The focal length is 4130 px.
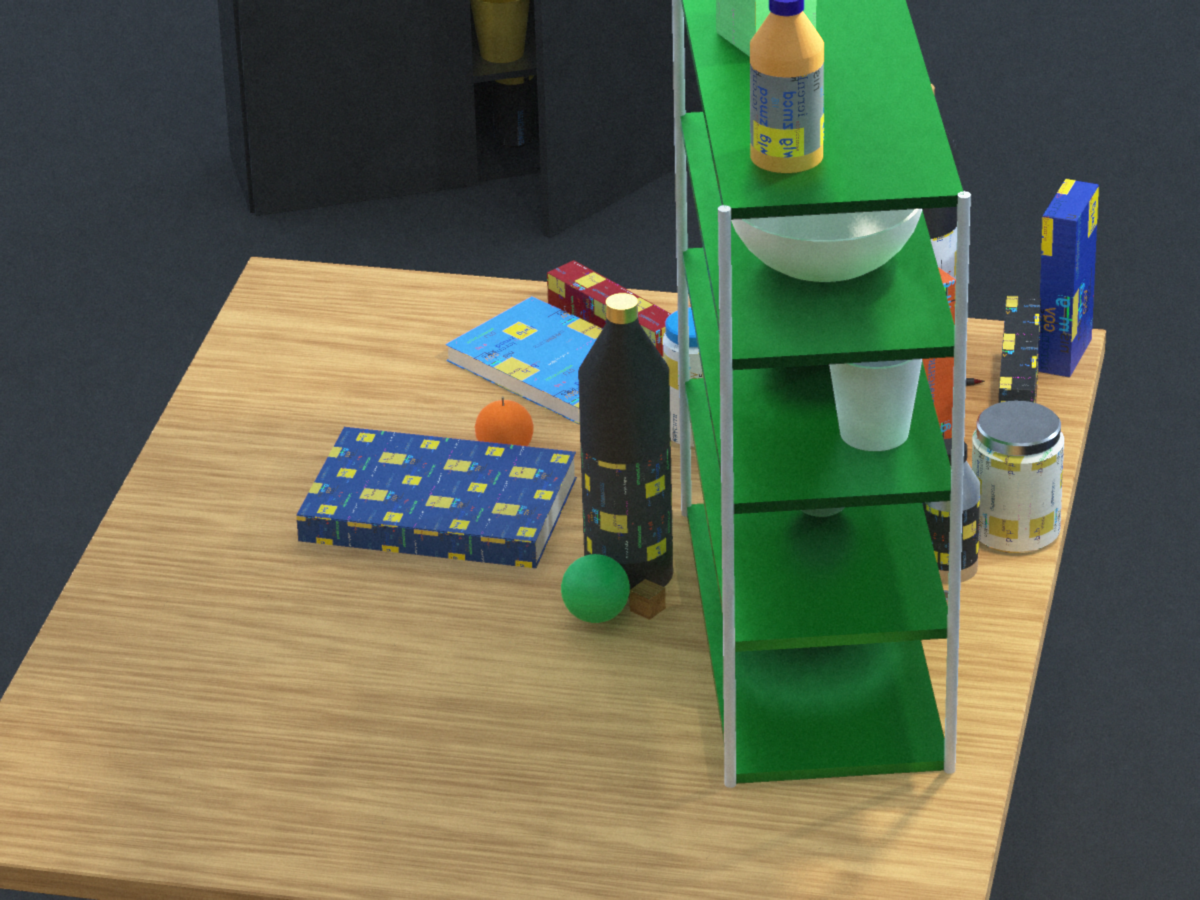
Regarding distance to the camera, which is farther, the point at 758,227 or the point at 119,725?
the point at 119,725

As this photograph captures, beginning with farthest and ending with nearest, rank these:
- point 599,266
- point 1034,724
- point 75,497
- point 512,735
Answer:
point 599,266 → point 75,497 → point 1034,724 → point 512,735

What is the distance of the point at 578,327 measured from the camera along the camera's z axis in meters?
4.446

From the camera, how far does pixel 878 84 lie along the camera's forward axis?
364.7cm

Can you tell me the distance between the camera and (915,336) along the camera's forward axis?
356.9 cm

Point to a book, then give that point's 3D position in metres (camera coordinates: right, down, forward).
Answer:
[530, 354], at (-0.074, -0.102, 4.401)

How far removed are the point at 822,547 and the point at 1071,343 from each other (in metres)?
0.630

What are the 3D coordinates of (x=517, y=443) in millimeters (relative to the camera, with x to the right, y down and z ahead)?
(-85, -7, 4242)

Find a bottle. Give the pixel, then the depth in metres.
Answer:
(626, 447), 3.955 metres

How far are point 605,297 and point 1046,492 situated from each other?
2.038 ft

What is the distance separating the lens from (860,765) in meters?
3.791

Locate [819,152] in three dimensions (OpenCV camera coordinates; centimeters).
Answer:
(18.7, -25.4, 352.3)

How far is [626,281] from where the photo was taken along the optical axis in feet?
19.077

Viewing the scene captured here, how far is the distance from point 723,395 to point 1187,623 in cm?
165.8

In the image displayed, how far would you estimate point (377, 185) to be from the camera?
236.91 inches

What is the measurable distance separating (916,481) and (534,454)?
66.4 cm

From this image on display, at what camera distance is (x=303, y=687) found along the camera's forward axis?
12.913 ft

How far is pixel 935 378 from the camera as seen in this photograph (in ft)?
13.766

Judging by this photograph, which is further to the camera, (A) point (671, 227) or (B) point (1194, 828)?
(A) point (671, 227)
